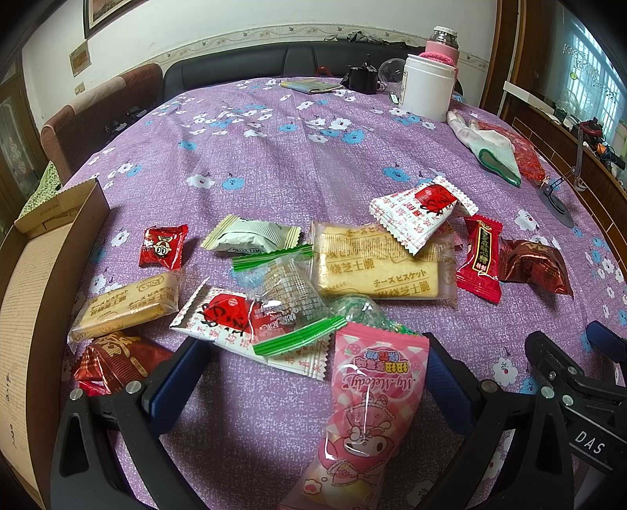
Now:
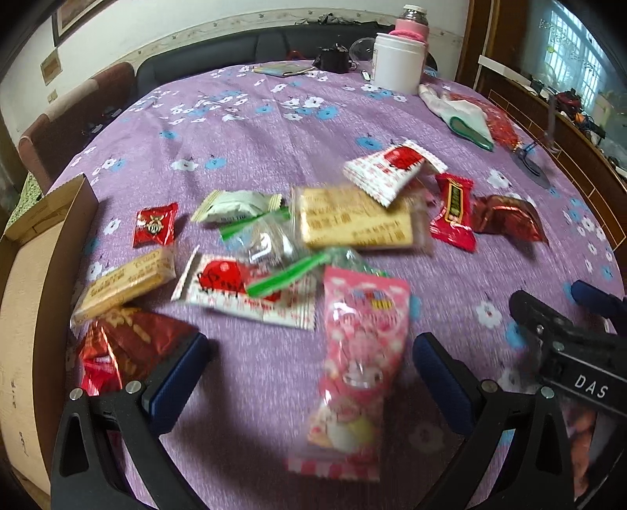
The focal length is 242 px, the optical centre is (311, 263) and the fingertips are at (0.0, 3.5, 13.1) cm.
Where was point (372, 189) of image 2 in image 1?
[400, 233]
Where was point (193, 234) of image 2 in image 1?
[202, 261]
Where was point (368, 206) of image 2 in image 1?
[394, 251]
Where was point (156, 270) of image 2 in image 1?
[158, 301]
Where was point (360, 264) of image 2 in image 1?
[378, 317]
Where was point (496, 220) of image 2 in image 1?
[523, 268]
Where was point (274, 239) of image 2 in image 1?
[288, 284]
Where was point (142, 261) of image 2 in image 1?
[146, 285]
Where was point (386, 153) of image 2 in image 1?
[417, 192]
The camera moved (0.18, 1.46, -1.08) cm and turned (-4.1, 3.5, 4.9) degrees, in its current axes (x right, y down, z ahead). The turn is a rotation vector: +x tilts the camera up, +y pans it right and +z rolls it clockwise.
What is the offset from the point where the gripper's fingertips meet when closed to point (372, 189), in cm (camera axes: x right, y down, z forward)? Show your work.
Match in image 1: (400, 233)
Lens distortion: too large to triangulate
Depth by eye ≈ 12.9 cm
Right of the camera ≈ 3.4 cm
Down from the camera ≈ -4.2 cm
Offset = (right, down, depth) - fingertips = (3.4, -4.2, 12.9) - (0.0, 3.5, 13.1) = (3.4, -7.7, -0.2) cm
If I closed now, would that point be between the fingertips? no
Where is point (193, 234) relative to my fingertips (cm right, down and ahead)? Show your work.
Match in image 1: (202, 261)
Lens distortion: too large to triangulate
Depth by eye ≈ 14.8 cm
Right of the camera ≈ -8.0 cm
Down from the camera ≈ -2.0 cm
Offset = (right, down, depth) - fingertips = (-8.0, -2.0, 14.8) - (0.0, 3.5, 13.1) = (-8.0, -5.5, 1.7) cm
If I closed now, would that point be between the fingertips? no
